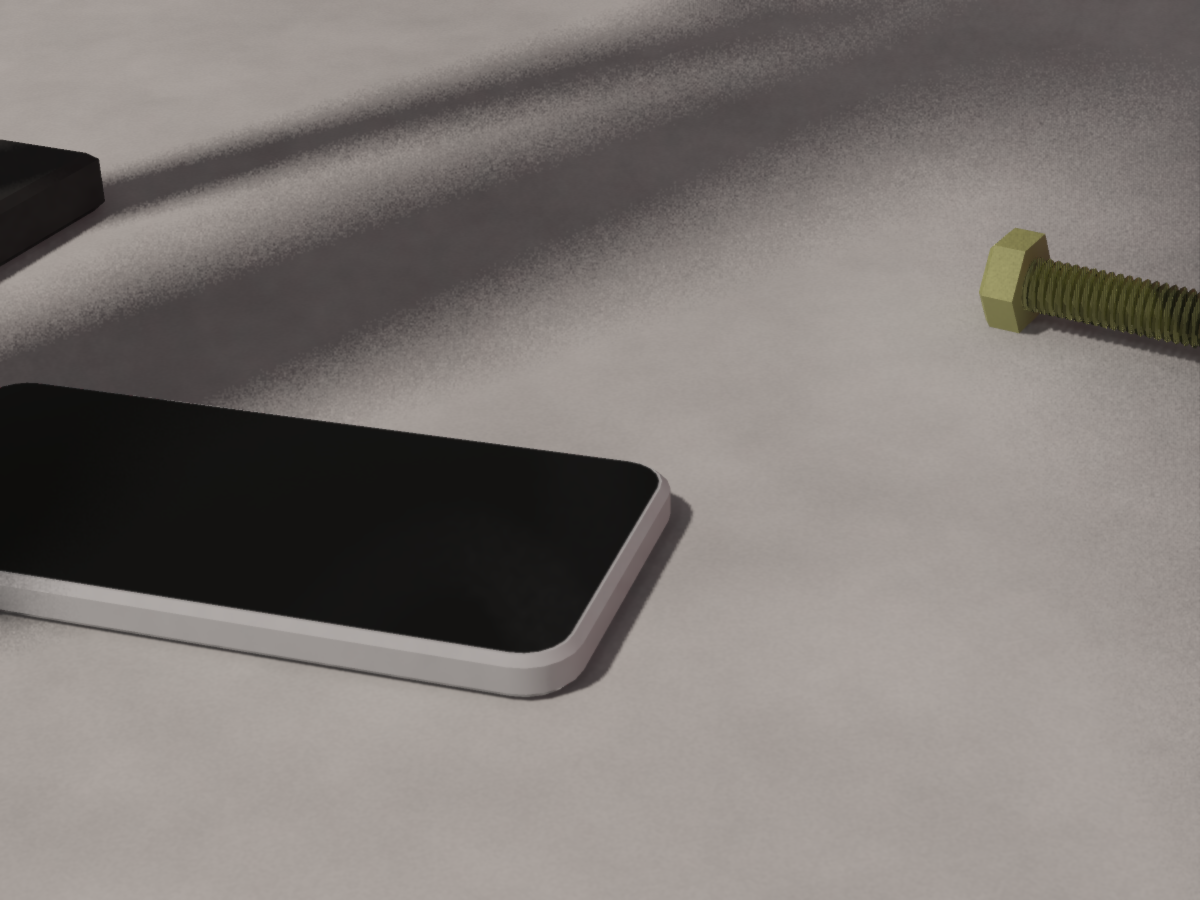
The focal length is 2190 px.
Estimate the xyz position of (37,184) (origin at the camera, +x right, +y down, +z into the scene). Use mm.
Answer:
(-131, -62, 510)

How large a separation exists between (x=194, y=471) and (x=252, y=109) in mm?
220

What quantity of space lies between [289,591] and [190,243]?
174 mm

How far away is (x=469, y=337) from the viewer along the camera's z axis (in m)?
0.465

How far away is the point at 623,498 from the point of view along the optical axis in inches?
15.21

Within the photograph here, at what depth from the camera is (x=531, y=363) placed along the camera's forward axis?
1.487 ft

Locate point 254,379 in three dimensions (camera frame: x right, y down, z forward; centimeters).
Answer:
(-7.1, -1.5, 45.0)

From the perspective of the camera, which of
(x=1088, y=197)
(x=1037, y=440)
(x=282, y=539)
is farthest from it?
(x=1088, y=197)

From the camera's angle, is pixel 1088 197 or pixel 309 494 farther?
pixel 1088 197

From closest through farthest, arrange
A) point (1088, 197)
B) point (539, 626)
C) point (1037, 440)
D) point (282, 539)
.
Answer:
point (539, 626), point (282, 539), point (1037, 440), point (1088, 197)

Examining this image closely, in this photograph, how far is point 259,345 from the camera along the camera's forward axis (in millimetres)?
464

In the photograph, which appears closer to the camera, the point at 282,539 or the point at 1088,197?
the point at 282,539

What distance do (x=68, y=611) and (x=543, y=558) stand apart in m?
0.080

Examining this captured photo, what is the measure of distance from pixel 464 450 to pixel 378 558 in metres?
0.040

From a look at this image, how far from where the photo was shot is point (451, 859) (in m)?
0.313

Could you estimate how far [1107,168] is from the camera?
1.777 feet

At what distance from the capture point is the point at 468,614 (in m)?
0.354

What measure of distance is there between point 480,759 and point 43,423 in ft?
0.433

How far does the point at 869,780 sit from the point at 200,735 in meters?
0.104

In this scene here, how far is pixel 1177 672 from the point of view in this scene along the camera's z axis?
0.350 m

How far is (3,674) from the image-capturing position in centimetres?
35.7

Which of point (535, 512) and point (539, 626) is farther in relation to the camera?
point (535, 512)

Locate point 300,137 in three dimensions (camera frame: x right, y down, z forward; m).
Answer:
(-0.079, -0.082, 0.575)
